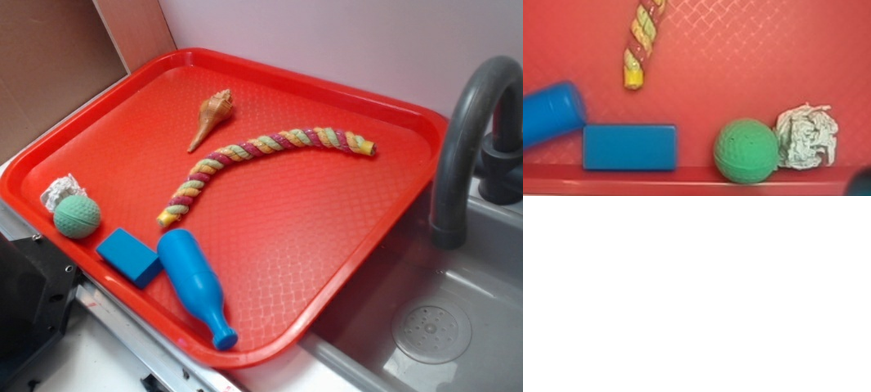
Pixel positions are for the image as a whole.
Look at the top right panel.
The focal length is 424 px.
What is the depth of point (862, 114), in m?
0.300
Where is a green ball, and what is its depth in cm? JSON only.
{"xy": [747, 150], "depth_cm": 26.9}
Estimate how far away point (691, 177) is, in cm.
28.0
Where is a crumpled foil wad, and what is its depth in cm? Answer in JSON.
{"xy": [807, 137], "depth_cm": 28.1}
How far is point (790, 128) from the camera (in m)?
0.282
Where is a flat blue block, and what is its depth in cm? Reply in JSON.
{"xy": [631, 147], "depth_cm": 28.1}
